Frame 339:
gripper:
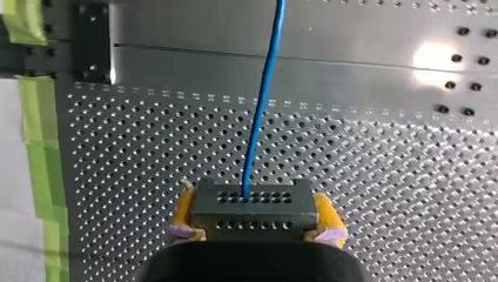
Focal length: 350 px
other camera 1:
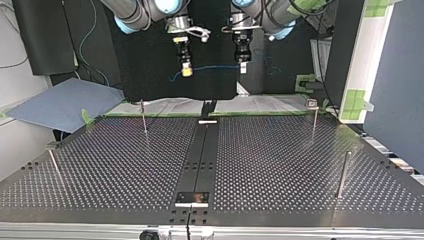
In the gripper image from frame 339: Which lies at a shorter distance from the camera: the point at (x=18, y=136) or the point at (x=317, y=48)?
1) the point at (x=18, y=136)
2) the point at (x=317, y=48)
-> 2)
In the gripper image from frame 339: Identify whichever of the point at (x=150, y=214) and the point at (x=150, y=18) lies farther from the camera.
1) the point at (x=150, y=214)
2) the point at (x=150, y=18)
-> 1)
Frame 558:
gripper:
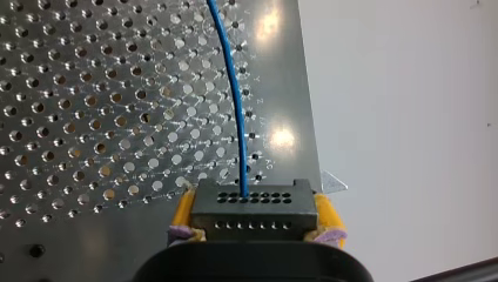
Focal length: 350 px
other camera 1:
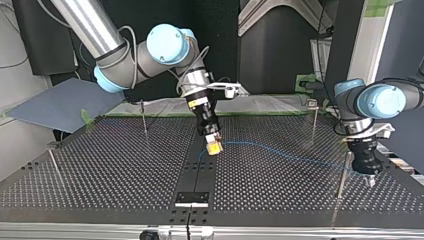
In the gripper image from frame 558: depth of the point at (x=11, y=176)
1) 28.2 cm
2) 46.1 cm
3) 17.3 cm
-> 1)
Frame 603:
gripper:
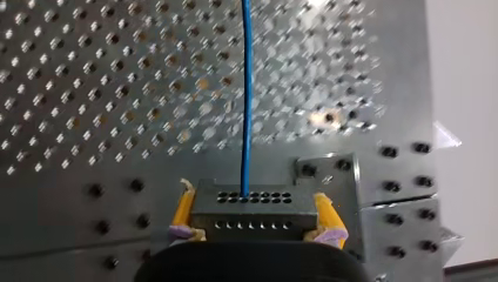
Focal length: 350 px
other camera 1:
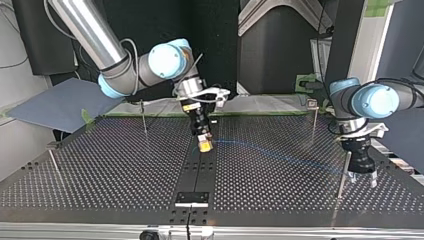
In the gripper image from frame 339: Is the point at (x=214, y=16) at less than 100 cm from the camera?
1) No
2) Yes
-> 2)
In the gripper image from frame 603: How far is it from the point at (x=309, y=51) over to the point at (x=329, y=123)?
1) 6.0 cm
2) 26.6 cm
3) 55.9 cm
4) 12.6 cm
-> 1)
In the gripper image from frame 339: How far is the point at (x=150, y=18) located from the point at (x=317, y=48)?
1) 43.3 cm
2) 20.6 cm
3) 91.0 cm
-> 2)
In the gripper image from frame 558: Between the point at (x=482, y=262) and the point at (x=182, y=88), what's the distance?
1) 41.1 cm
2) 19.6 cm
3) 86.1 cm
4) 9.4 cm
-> 1)
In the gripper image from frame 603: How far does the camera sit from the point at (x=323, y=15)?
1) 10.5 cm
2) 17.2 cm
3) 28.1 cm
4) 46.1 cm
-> 3)
